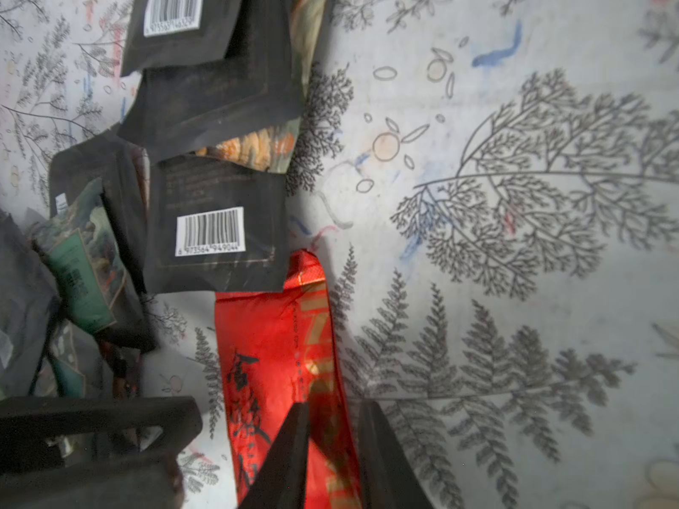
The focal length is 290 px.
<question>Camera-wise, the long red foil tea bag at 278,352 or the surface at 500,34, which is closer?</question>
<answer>the surface at 500,34</answer>
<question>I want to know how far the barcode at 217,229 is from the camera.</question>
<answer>about 11.4cm</answer>
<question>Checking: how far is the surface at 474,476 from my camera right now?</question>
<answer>about 9.3cm</answer>
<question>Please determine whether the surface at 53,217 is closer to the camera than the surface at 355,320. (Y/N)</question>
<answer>N</answer>
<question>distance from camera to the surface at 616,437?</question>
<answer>about 7.9cm</answer>
